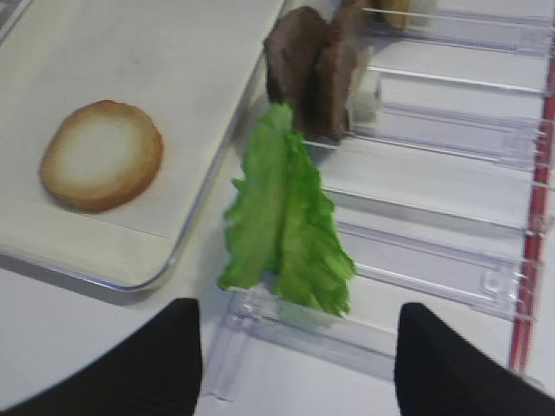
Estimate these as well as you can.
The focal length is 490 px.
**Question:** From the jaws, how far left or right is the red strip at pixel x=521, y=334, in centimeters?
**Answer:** right: 13.0 cm

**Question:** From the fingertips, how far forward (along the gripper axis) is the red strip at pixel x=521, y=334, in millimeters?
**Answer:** 143 mm

